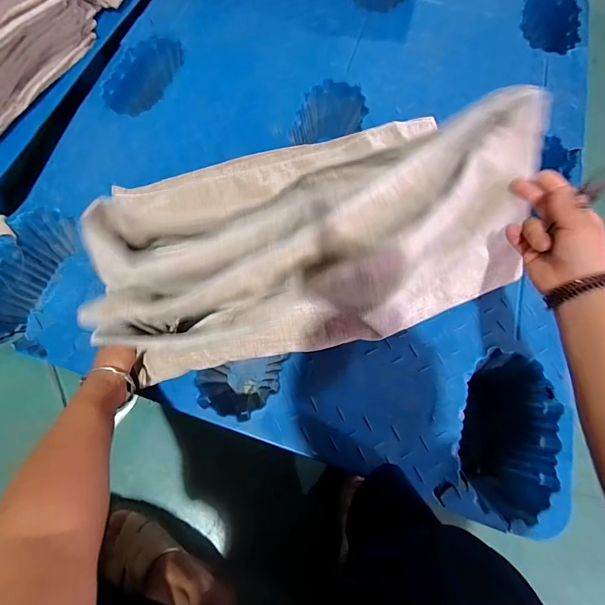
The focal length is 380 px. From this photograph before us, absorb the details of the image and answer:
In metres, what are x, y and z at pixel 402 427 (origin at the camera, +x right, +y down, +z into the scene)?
(0.148, 0.185, 0.588)

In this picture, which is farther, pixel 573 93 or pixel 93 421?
pixel 573 93

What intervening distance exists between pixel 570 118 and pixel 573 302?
571mm

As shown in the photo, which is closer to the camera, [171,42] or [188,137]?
[188,137]

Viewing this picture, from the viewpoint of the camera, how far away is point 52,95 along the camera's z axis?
0.734 meters

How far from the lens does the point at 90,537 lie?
0.316 m

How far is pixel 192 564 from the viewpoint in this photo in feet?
1.898

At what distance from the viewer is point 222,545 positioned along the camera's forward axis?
0.645 meters

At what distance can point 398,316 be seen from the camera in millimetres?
555

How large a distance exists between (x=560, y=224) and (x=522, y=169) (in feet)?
0.333

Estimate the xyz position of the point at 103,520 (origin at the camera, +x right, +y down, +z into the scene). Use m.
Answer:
(-0.178, 0.193, 0.342)

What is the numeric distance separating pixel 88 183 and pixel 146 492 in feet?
1.877

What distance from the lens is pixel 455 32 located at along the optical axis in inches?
32.83

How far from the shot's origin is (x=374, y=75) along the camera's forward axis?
2.562ft

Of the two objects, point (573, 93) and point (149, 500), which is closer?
point (149, 500)

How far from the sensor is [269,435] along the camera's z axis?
1.889 feet

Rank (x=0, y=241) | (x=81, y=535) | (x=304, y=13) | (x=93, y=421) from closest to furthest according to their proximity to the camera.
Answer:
(x=81, y=535) → (x=93, y=421) → (x=0, y=241) → (x=304, y=13)

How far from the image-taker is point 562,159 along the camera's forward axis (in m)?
0.752

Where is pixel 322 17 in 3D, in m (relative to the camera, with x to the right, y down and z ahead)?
(0.047, -0.664, 0.826)

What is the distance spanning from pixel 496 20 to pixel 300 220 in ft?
2.758

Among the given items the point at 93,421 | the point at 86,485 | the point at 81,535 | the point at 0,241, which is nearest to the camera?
the point at 81,535

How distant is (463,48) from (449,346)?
0.680 metres

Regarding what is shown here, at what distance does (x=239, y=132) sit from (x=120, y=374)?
19.84 inches
